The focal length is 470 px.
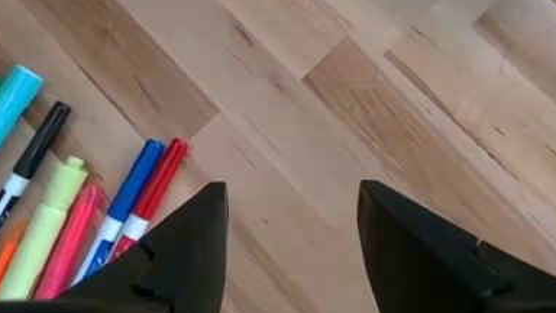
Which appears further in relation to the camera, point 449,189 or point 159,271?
point 449,189

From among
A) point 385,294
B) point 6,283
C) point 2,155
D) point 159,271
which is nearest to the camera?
point 159,271

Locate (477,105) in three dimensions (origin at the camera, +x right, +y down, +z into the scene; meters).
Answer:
(0.111, -0.029, 0.268)

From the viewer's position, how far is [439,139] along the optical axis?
10.49 inches

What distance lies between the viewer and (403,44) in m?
0.272

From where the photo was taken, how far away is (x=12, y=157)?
272 millimetres

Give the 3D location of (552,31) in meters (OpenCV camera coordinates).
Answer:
(0.156, -0.072, 0.271)

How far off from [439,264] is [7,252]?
0.258 meters

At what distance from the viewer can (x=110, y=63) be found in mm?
276

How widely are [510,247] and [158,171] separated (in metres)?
0.194

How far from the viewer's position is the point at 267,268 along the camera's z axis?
0.861 feet

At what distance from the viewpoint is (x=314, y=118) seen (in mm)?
269

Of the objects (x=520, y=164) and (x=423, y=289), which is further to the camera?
(x=520, y=164)

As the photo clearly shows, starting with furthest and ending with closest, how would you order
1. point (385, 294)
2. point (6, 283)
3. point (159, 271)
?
point (6, 283) → point (385, 294) → point (159, 271)

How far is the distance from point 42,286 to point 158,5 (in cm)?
17.4

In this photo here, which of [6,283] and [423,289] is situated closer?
[423,289]

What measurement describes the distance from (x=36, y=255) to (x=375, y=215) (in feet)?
0.726

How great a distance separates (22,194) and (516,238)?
0.278m

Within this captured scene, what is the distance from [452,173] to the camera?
26.5 centimetres

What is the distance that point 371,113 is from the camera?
10.58 inches

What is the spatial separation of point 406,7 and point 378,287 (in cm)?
21.8

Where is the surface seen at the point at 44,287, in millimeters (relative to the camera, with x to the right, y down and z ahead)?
(-128, 71, 255)

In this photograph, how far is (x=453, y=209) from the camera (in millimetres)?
263
